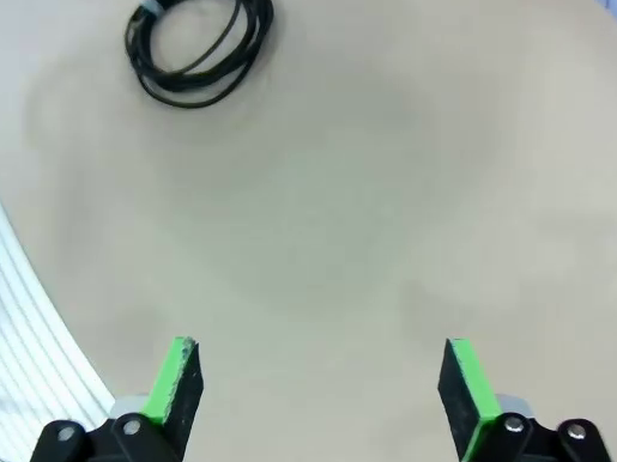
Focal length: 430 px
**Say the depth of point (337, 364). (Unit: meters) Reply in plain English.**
Seen from the camera, point (337, 364) lies at a depth of 0.319 meters.

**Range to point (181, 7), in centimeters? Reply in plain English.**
The distance between the lens and point (181, 7) is 36.6 centimeters.

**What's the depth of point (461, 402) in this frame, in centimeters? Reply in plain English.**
From the viewpoint of this photo, point (461, 402) is 10.9 centimeters away.

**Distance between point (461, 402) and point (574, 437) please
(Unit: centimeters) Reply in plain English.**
The estimated distance from point (574, 437) to point (461, 402) is 3.5 centimeters.

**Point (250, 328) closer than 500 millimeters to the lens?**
Yes.

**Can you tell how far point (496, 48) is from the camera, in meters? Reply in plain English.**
Measured from the camera, point (496, 48) is 0.326 meters away.

